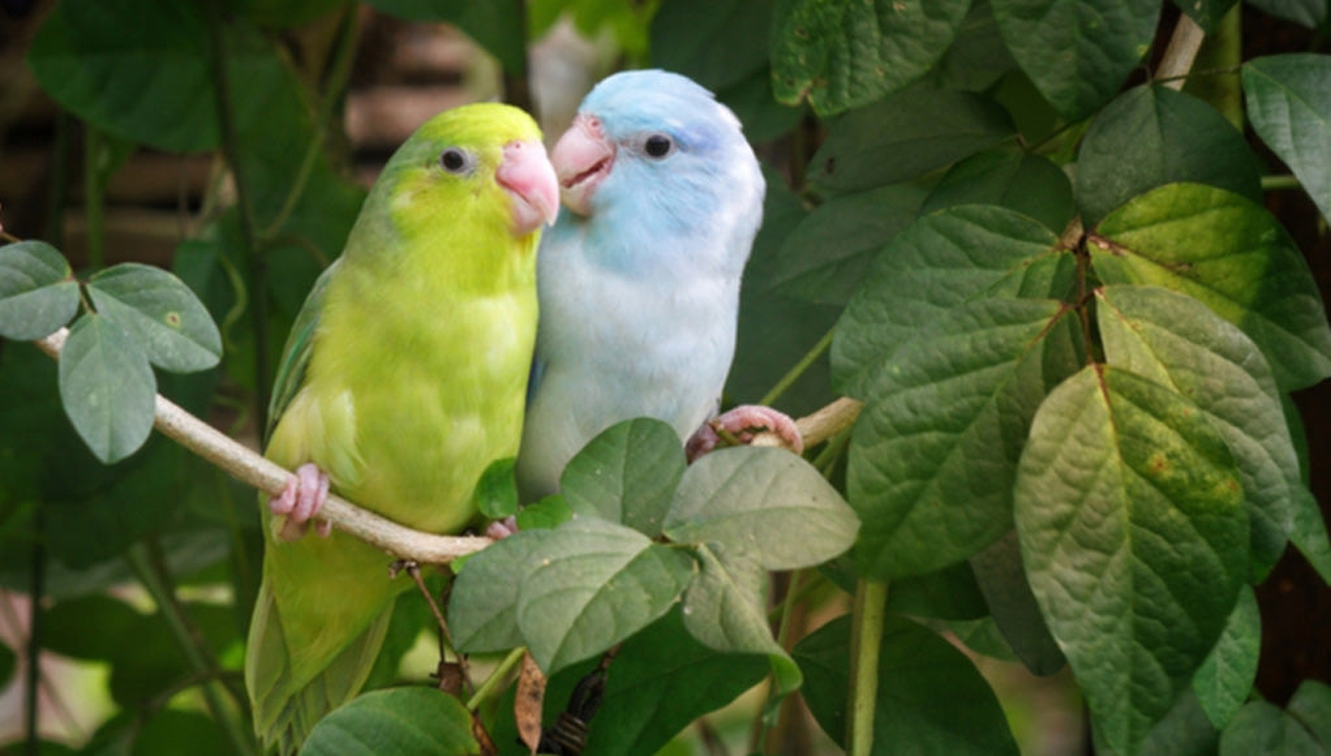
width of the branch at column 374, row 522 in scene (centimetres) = 0.5
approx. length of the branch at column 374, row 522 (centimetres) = 15.3
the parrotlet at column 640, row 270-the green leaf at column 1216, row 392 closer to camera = green leaf
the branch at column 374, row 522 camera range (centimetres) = 40.4
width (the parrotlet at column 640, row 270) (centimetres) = 4.1
